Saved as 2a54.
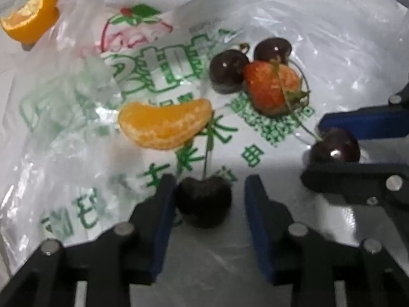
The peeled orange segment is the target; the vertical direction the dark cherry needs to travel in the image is up.
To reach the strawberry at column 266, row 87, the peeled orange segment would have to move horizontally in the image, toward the right.
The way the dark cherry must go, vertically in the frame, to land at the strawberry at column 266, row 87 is up.
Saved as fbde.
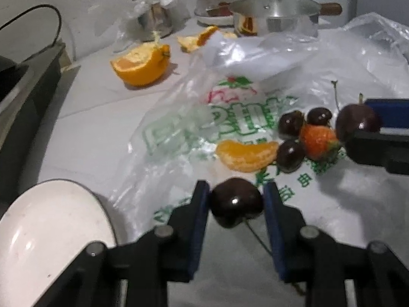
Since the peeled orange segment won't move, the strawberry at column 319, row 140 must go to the left in the image to meet it.
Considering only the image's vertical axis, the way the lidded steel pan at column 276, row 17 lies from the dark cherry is up.
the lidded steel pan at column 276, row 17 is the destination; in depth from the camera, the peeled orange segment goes farther
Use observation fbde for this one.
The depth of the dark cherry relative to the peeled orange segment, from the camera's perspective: closer.
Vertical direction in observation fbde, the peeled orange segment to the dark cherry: down.
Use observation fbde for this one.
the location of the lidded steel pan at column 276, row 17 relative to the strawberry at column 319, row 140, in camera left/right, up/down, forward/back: 0.8 centimetres to the left, 18.4 centimetres up and 13.8 centimetres forward
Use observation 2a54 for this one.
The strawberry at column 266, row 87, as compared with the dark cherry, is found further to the right in the image.
